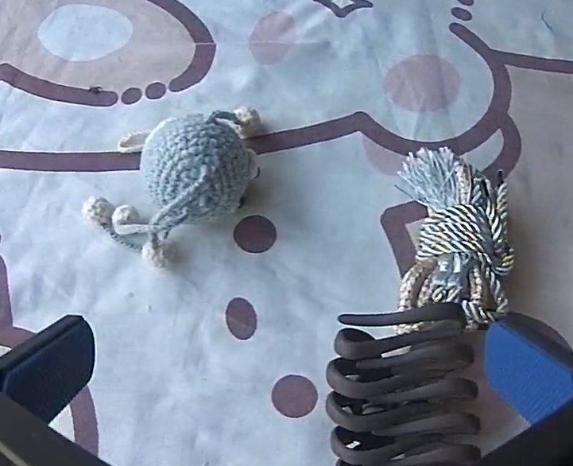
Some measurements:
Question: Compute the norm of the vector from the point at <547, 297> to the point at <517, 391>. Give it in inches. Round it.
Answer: I'd say 8 inches.

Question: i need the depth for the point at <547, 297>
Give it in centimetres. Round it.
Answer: The depth is 30 centimetres.

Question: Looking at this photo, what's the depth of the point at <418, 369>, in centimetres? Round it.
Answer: Depth: 24 centimetres.

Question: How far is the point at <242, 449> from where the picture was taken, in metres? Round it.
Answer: Its depth is about 0.27 metres.

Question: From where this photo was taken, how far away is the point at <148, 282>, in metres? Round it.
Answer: Around 0.29 metres.

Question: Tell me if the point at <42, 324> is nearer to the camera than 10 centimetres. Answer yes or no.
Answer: no

